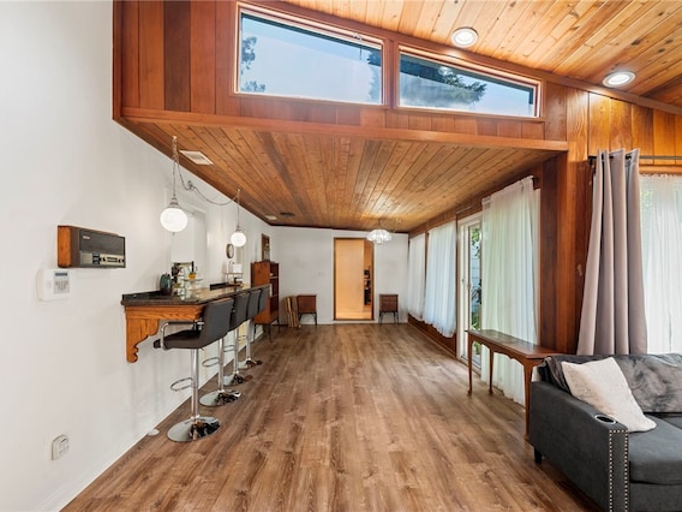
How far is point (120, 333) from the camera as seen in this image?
2.35 meters

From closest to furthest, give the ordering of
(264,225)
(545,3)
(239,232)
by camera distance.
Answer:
(545,3)
(239,232)
(264,225)

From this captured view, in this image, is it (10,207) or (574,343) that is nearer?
(10,207)

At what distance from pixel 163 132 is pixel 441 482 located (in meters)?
3.20

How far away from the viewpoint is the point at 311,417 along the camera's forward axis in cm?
296

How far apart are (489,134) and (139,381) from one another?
3.48m

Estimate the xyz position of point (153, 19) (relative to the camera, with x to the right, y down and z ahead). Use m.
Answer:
(-1.35, -1.71, 2.33)

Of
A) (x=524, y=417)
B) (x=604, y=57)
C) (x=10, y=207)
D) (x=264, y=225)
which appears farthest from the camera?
(x=264, y=225)

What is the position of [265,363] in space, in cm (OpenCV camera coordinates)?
(-108, 156, 464)

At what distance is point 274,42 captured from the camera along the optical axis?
8.33ft

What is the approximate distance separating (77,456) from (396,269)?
22.4ft

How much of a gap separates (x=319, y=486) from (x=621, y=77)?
3.76 meters

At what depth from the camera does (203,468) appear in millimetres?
2243

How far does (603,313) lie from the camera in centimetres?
248

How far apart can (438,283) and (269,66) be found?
441 cm

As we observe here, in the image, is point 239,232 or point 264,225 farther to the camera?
point 264,225

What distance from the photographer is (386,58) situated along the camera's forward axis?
257 centimetres

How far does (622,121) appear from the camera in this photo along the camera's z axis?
8.82 ft

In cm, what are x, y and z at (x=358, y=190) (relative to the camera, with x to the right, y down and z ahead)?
(23, -85, 410)

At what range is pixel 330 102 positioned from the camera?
2453 mm

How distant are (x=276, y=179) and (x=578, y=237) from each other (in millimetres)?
3041

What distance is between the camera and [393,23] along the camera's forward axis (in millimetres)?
2458
